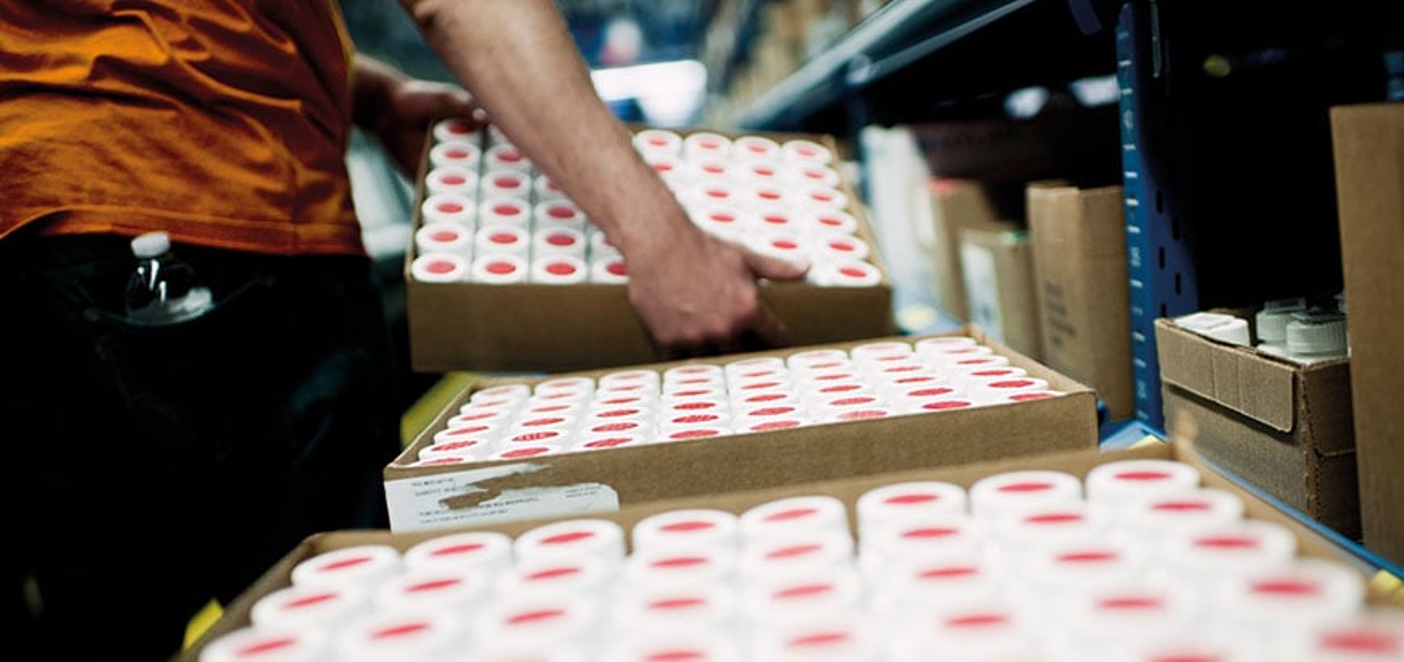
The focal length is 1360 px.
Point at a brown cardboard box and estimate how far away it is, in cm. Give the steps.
Position in the image: (733, 457)
Endpoints: (389, 496), (1096, 414)
Size in the image = sqrt((1096 - 389)^2 + (496 - 414)^2) = 712 px
Physical size: about 33.4 cm
Depth = focal length * physical size / size in the image = 1360 * 33.4 / 712 = 63.8 cm
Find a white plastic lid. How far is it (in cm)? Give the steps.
Position in the image: (462, 551)
Endpoints: (405, 556), (510, 549)
Size in the image = sqrt((510 - 405)^2 + (556 - 549)^2) = 105 px
Physical size: about 4.4 cm
Depth = focal length * physical size / size in the image = 1360 * 4.4 / 105 = 57.0 cm
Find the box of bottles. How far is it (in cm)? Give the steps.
Position in the image: (728, 428)
Endpoints: (384, 472), (1086, 389)
Size in the image = sqrt((1086 - 384)^2 + (472 - 389)^2) = 707 px
Physical size: about 35.8 cm
Depth = focal length * physical size / size in the image = 1360 * 35.8 / 707 = 68.9 cm
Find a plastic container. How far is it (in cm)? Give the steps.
Position in the image: (310, 607)
Endpoints: (249, 612), (370, 601)
Size in the image = sqrt((370 - 249)^2 + (612 - 601)^2) = 121 px
Physical size: about 4.8 cm
Depth = focal length * physical size / size in the image = 1360 * 4.8 / 121 = 54.0 cm
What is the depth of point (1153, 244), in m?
0.77
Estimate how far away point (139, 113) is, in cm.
77.1
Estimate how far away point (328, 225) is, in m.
0.88
